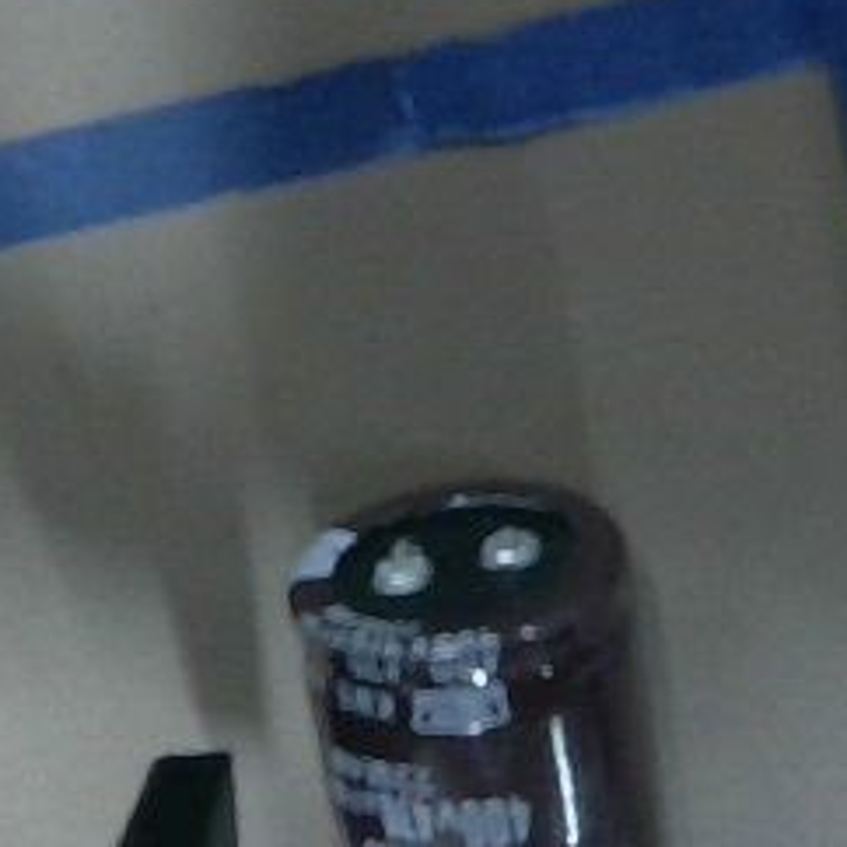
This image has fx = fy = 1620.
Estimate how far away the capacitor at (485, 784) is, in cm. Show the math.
Physical size ≈ 2.9 cm
Endpoints: (334, 803), (653, 764)
Size in pixels = √((653 - 334)² + (803 - 764)²) = 321 px
Depth = focal length · physical size / size in pixels = 1620 · 2.9 / 321 = 14.6 cm
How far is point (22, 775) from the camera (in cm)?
17.1
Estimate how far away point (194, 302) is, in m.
0.155
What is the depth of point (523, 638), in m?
0.133
